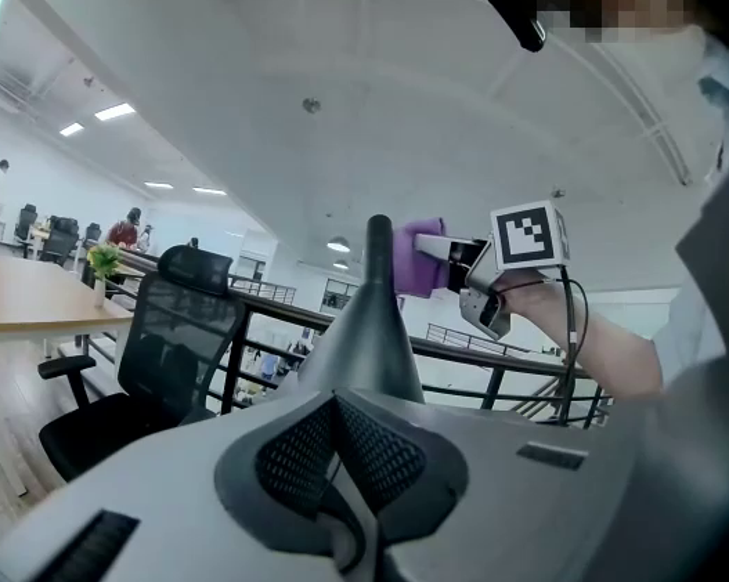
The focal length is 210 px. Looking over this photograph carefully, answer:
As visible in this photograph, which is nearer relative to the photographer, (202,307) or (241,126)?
(202,307)

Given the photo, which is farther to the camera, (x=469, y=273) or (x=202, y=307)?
(x=202, y=307)

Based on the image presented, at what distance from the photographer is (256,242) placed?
206.12 inches

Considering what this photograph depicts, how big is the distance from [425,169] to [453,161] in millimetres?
457

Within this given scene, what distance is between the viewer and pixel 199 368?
61.8 cm

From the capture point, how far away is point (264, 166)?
2679 mm

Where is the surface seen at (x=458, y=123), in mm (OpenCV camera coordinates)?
(1240, -2073, 2104)

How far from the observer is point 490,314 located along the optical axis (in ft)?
0.77

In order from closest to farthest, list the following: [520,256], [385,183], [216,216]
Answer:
[520,256], [385,183], [216,216]

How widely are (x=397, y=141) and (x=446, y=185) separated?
126.6 centimetres

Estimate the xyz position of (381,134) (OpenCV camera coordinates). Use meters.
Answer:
(0.280, -2.160, 2.482)

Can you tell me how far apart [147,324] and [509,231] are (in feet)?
3.65

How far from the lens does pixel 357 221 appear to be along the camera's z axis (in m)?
5.05

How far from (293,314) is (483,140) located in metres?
3.14

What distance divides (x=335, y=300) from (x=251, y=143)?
20.979 ft

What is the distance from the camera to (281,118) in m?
2.16

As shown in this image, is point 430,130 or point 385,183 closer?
point 430,130

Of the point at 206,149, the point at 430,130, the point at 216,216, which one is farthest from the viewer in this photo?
the point at 216,216

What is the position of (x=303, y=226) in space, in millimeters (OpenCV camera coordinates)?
(-1615, -1756, 5268)

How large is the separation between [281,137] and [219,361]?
317.2 cm

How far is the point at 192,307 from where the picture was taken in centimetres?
65.9

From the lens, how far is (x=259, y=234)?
5.23 meters

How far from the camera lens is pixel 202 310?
2.196 feet
